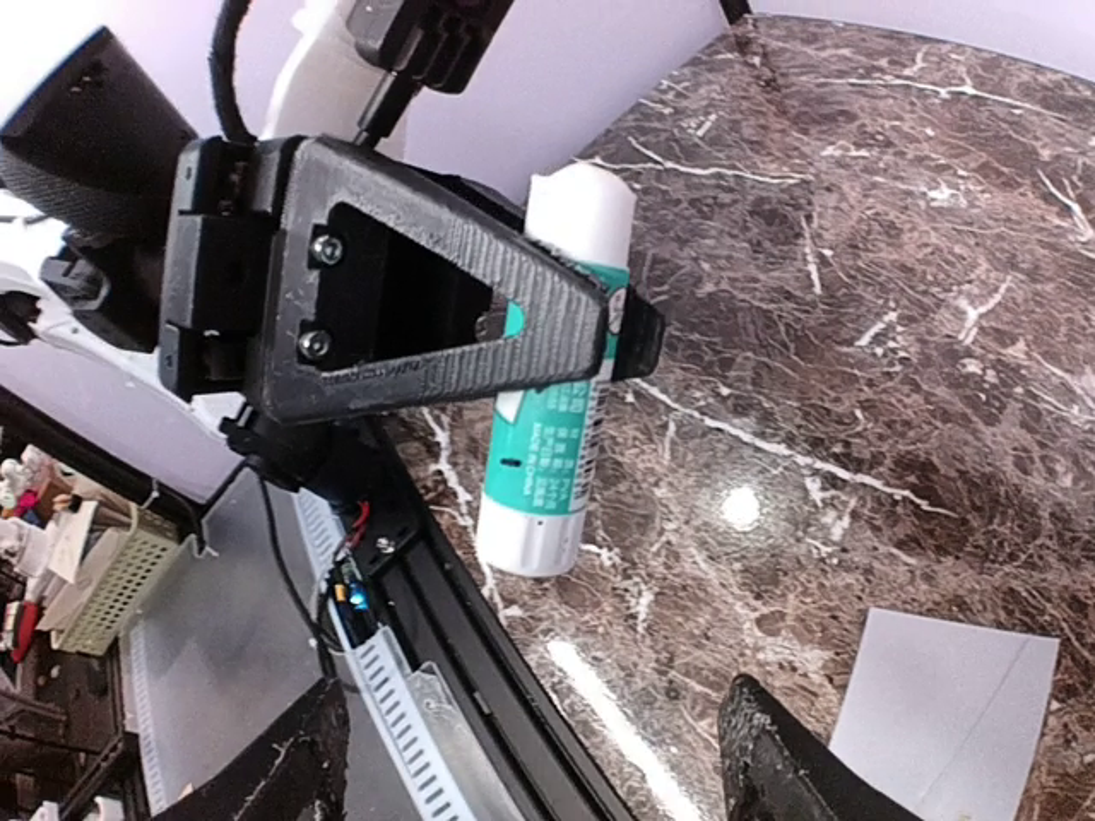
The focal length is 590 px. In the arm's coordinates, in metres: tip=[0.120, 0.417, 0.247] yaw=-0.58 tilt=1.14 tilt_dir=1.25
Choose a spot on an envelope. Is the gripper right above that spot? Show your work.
Envelope: at (941, 719)
Where the gripper would land: (754, 742)
Error right in the picture ≈ 0.098 m
Error up in the picture ≈ -0.010 m (measured parallel to the ground, though from here the point appears above the landing spot)
Picture right, in the arm's axes = (cos(yaw), sin(yaw)) = (cos(-0.58), sin(-0.58)) = (0.836, -0.548)
Picture up, in the arm's axes = (-sin(yaw), cos(yaw)) = (0.548, 0.836)
Move = error right × picture right + error up × picture up = 0.098 × (0.836, -0.548) + (-0.010) × (0.548, 0.836) = (0.076, -0.062) m
Target = tip + move = (0.120, 0.417) + (0.076, -0.062) = (0.196, 0.355) m
Distance to move = √(0.076² + (-0.062)²) = 0.098 m
Lined up (within 0.02 m)? 0.098 ≥ 0.02, so no
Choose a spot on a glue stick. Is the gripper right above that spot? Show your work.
Glue stick: at (544, 437)
Where the gripper would land: (754, 742)
Error right in the picture ≈ 0.006 m (measured parallel to the ground, though from here the point appears left of the landing spot)
Error up in the picture ≈ 0.051 m
Picture right, in the arm's axes = (cos(yaw), sin(yaw)) = (cos(-0.58), sin(-0.58)) = (0.836, -0.548)
Picture up, in the arm's axes = (-sin(yaw), cos(yaw)) = (0.548, 0.836)
Move = error right × picture right + error up × picture up = 0.006 × (0.836, -0.548) + 0.051 × (0.548, 0.836) = (0.033, 0.039) m
Target = tip + move = (0.120, 0.417) + (0.033, 0.039) = (0.153, 0.456) m
Distance to move = √(0.033² + 0.039²) = 0.051 m
Lined up (within 0.02 m)? 0.051 ≥ 0.02, so no
